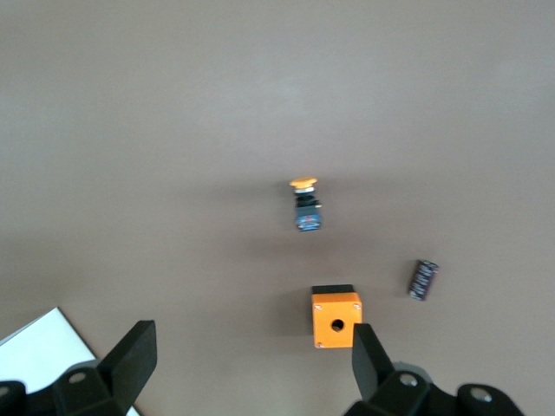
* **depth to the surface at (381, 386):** 10.5 centimetres
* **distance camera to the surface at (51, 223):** 55.9 centimetres
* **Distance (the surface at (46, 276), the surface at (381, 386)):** 65.1 centimetres
